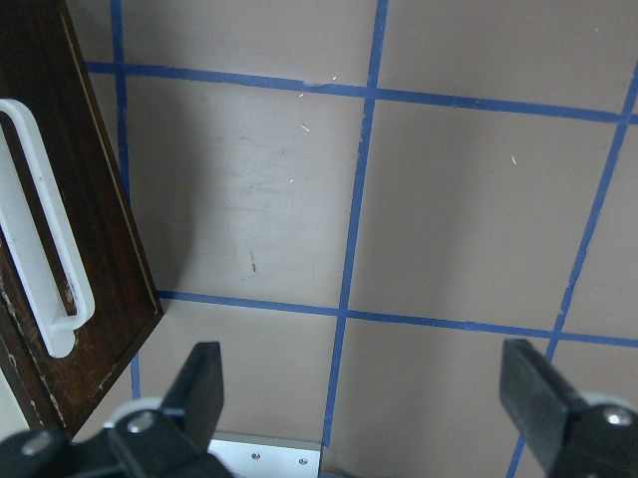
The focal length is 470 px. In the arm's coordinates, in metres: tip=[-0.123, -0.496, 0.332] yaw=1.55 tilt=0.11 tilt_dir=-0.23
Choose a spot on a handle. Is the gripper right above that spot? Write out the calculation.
Handle: pixel (56, 326)
Going straight down, the gripper lands at: (353, 175)
Error right in the image ≈ -0.215 m
Error up in the image ≈ -0.076 m
Image right, in the arm's axes = (cos(yaw), sin(yaw)) = (cos(1.55), sin(1.55)) = (0.021, 1.000)
Image up, in the arm's axes = (-sin(yaw), cos(yaw)) = (-1.000, 0.021)
Move = error right · image right + error up · image up = -0.215 · (0.021, 1.000) + (-0.076) · (-1.000, 0.021) = (0.071, -0.217) m
Target = tip + move = (-0.123, -0.496) + (0.071, -0.217) = (-0.052, -0.713) m
Distance to move = √(0.071² + (-0.217)²) = 0.228 m
Lined up (within 0.02 m)? 0.228 ≥ 0.02, so no
